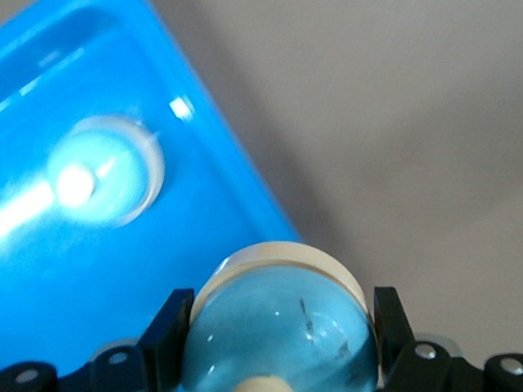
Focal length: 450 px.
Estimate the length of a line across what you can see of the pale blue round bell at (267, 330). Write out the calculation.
Actual size ≈ 5.4 cm
Edges: (189, 330), (373, 330)
Size in pixels = 373 − 189 = 184 px
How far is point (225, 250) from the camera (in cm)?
28.1
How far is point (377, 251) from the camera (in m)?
0.279
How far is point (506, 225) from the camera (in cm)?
27.1
